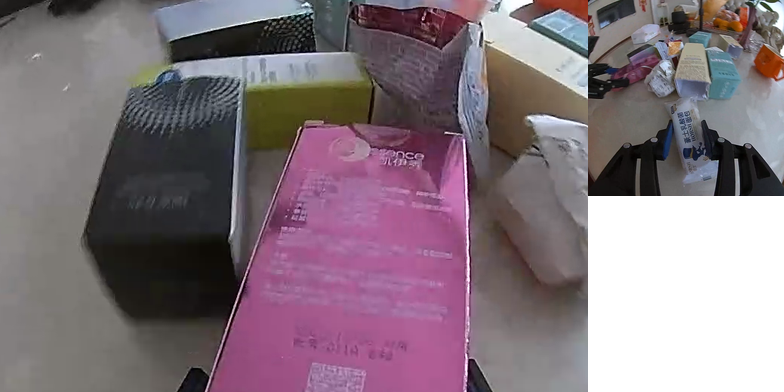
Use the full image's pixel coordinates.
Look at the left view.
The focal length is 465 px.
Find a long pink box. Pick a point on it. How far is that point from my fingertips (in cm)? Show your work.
Where the fingertips would meet: at (329, 384), depth ≈ 13.1 cm
Long pink box: at (362, 257), depth ≈ 12.0 cm
Forward = object depth - fingertip depth = 12.0 - 13.1 = -1.1 cm
Right of the fingertips ≈ 0.8 cm
Down from the fingertips ≈ -3.6 cm
Straight-line distance = √(forward² + right² + down²) = √((-1.1)² + 0.8² + (-3.6)²) = 3.8 cm
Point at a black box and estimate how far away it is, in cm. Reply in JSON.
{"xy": [165, 204], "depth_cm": 11.1}
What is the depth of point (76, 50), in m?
0.24
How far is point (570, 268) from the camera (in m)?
0.13
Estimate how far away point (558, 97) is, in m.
0.15
